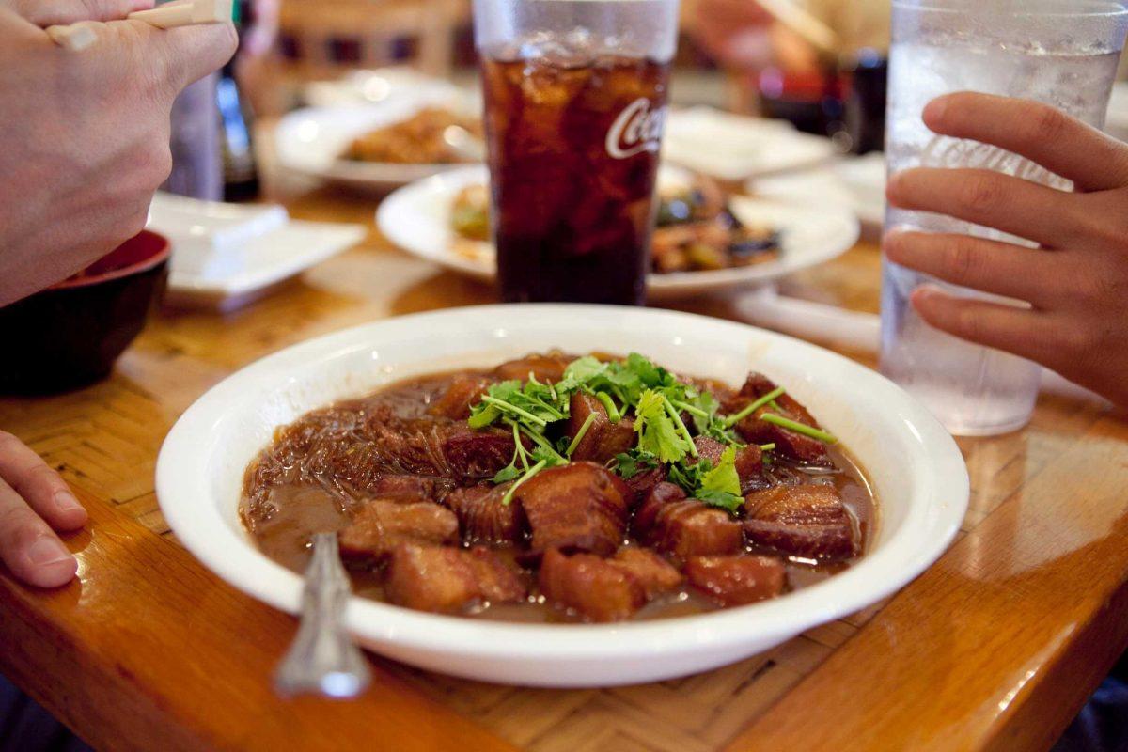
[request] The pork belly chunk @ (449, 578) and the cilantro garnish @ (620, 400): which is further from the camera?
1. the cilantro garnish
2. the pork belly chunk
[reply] 1
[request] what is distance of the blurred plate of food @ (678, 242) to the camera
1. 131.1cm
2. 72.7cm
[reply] 2
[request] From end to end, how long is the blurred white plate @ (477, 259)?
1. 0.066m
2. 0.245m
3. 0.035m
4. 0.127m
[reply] 2
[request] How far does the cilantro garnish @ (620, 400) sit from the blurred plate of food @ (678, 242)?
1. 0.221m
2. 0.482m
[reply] 1
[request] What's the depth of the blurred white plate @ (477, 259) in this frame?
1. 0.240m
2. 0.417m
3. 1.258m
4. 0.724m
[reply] 4
